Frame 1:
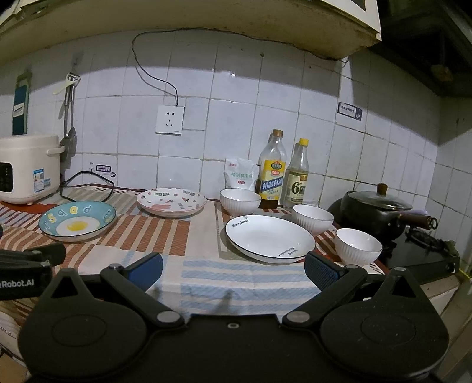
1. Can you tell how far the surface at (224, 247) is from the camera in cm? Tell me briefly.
Close to 46.0 cm.
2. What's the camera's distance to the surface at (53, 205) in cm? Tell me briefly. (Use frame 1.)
Around 49.9 cm.
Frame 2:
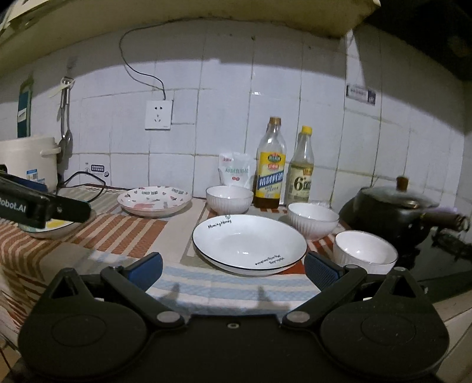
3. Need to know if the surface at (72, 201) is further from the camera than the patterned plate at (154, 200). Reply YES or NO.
NO
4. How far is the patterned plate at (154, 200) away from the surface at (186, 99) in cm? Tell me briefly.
Estimated: 32.0 cm.
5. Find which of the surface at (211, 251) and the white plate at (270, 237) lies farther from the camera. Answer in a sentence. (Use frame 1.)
The white plate at (270, 237), it's more distant.
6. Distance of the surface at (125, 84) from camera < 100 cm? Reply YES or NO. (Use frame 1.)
YES
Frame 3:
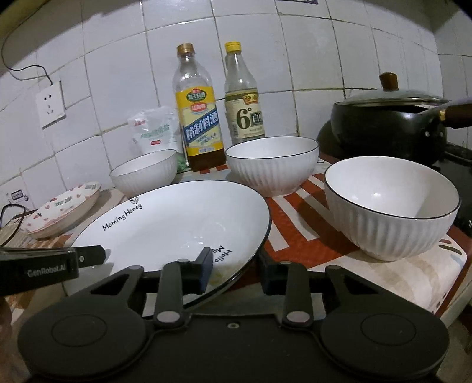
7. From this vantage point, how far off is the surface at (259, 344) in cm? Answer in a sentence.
It's about 4.8 cm away.
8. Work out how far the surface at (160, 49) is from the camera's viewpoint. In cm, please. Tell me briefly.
Looks like 36.8 cm.
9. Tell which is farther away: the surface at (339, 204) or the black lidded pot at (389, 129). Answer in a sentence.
I'd go with the black lidded pot at (389, 129).
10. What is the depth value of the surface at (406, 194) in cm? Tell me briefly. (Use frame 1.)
Estimated at 85.7 cm.
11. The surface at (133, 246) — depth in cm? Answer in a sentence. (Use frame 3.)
The depth is 21.6 cm.
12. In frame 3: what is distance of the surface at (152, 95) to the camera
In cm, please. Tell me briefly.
41.2 cm or so.
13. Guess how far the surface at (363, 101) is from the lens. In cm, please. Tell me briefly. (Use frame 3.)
29.9 cm.
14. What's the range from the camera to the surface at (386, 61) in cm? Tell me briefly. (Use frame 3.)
About 43.4 cm.
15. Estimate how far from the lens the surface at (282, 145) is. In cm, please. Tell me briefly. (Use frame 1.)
69.6 cm or so.
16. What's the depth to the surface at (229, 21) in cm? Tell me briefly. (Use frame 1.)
Around 49.4 cm.
